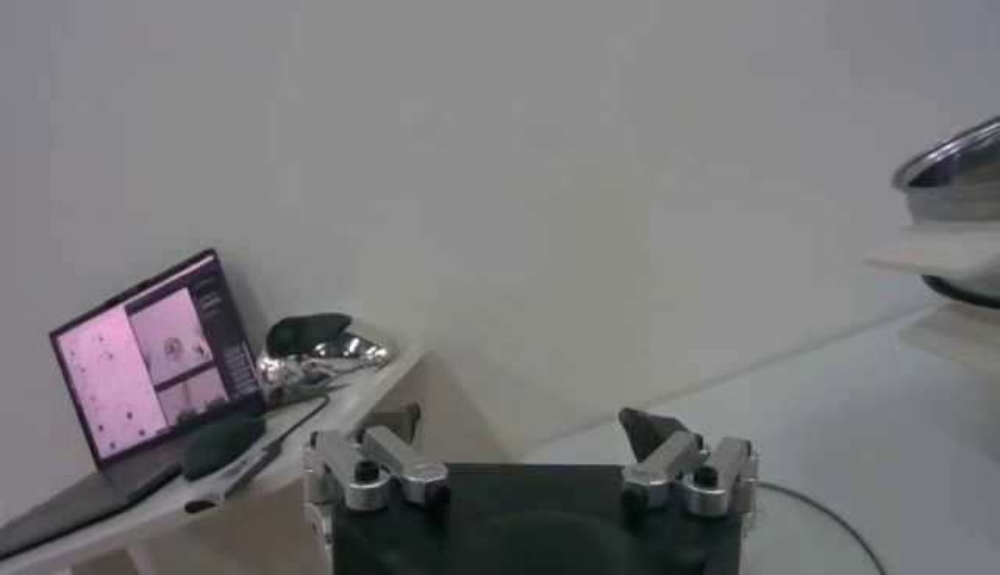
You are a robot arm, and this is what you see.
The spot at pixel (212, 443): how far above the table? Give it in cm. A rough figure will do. 23
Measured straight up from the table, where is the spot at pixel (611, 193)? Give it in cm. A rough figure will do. 28
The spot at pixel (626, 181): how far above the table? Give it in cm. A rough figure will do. 29
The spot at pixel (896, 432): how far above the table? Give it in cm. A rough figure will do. 0
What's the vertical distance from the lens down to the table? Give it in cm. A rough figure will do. 31
